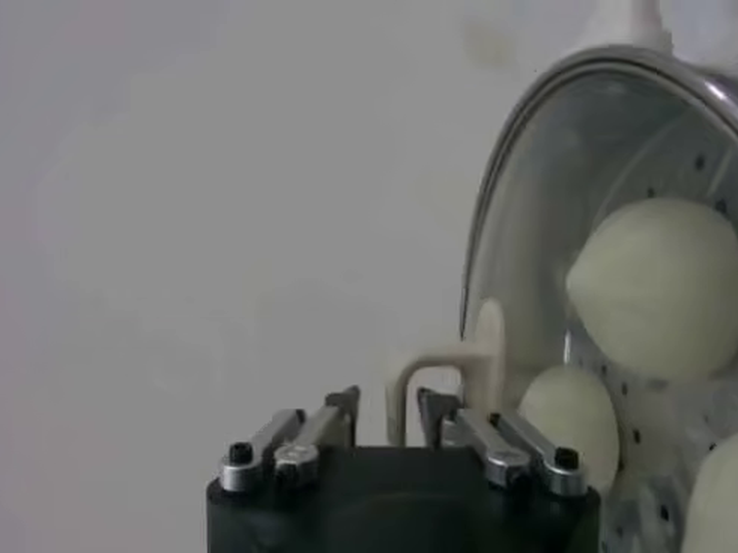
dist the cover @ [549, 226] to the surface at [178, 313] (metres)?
The distance is about 0.353 m.
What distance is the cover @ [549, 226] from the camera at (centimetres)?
The cover @ [549, 226] sits about 27.5 cm away.
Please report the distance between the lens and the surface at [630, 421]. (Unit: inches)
Depth: 9.6 in.
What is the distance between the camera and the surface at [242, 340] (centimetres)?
It's 48.4 cm away.
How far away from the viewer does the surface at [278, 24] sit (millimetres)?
I'd say 488 mm.
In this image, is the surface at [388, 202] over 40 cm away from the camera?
yes
